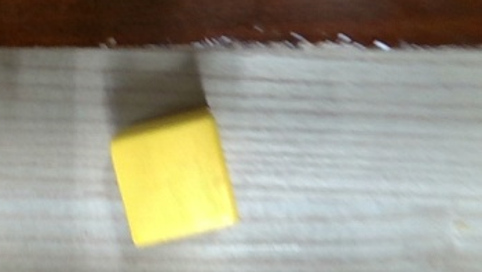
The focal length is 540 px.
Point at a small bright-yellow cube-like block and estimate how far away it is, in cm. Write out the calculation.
Pixel: (170, 164)
Opposite edges: (158, 119), (187, 235)
Apparent size = √((187 - 158)² + (235 - 119)²) = 120 px
True size ≈ 5.3 cm
Distance = focal length · true size / apparent size = 540 · 5.3 / 120 = 23.9 cm
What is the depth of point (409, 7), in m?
0.195
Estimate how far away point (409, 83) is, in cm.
28.4
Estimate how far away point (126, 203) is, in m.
0.237
